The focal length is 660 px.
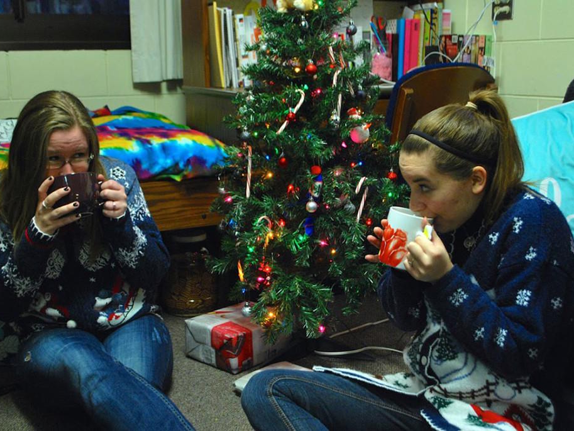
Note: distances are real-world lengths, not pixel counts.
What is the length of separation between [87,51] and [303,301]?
5.63ft

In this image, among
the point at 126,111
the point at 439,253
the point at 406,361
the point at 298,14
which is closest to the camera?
the point at 439,253

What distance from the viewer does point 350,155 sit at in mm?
1949

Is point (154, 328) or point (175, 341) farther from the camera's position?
point (175, 341)

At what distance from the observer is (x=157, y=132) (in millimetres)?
2398

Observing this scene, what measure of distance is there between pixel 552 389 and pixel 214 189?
1454 mm

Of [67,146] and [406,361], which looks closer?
[406,361]

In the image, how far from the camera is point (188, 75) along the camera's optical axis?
2952 mm

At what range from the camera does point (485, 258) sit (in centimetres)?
112

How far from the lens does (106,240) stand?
166cm

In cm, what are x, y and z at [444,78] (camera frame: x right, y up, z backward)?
(49, 43, -207)

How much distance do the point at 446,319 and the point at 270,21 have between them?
3.67 ft

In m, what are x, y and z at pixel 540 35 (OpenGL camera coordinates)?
(1.04, 0.73, -2.70)

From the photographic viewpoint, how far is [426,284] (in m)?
1.20

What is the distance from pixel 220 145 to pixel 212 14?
0.61 m

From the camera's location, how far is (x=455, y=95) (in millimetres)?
2131

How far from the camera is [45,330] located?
1.66 meters

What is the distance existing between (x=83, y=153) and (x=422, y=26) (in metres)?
1.92

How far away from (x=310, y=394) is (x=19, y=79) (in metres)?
2.21

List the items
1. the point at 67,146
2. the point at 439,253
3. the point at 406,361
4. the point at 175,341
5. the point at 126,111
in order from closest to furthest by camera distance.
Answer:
1. the point at 439,253
2. the point at 406,361
3. the point at 67,146
4. the point at 175,341
5. the point at 126,111

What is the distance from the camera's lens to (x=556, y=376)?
3.77ft

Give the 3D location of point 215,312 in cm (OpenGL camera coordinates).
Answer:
(-24, -32, -216)
